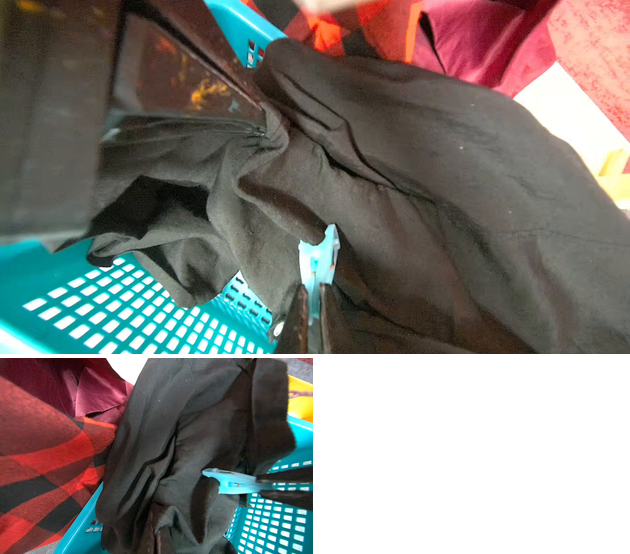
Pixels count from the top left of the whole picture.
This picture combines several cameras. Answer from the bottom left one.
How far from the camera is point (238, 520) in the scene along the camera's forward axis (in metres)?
0.210

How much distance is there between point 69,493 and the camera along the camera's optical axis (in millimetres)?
139

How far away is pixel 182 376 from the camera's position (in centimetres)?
13.7

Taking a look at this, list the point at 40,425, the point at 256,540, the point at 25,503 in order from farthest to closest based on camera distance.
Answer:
the point at 256,540 > the point at 25,503 > the point at 40,425

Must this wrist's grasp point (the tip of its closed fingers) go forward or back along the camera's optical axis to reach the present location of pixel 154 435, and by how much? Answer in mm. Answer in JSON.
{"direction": "forward", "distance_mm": 29}

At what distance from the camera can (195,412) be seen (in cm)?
14.7

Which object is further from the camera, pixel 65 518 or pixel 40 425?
pixel 65 518

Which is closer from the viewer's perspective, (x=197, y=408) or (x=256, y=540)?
(x=197, y=408)

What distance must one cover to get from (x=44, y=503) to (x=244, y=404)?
0.841 ft

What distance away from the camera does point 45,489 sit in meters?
0.104

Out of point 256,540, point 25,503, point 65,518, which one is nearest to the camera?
point 25,503

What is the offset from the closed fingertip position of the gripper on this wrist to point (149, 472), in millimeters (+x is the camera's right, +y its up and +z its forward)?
(-6, 34, 20)

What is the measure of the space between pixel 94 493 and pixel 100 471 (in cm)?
3.8

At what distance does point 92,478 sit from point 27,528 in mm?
73

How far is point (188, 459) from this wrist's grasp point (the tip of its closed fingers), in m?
0.064

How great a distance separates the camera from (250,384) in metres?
0.142

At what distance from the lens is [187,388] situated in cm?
13.8

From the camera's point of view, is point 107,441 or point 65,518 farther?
point 65,518

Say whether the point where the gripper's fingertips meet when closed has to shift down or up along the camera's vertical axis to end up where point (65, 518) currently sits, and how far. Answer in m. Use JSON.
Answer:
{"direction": "down", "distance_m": 0.029}

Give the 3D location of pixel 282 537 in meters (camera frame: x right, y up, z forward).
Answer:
(0.172, -0.103, 0.147)

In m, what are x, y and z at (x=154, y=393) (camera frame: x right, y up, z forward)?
(-0.001, 0.065, 0.124)

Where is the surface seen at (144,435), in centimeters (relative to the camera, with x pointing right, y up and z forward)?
(-1.1, 2.1, 12.2)

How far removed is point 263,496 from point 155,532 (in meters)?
0.076

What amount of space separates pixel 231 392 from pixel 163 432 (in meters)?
0.115

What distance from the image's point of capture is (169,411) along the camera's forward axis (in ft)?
0.430

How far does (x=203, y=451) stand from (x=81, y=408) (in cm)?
15.9

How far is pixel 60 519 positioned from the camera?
141 mm
